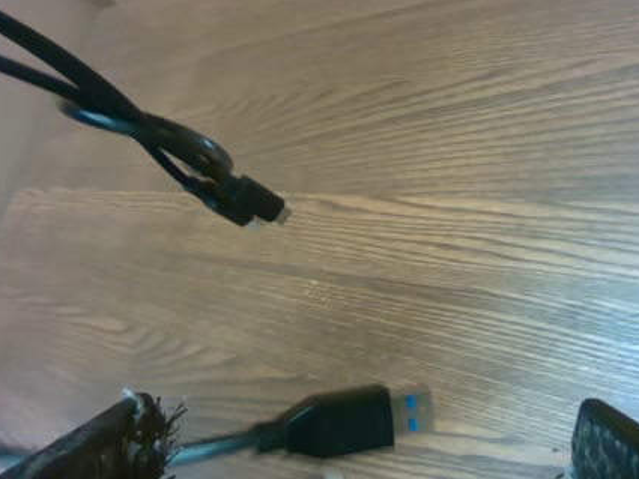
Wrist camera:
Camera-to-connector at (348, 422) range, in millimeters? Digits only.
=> 354
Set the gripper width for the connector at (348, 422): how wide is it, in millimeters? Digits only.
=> 45
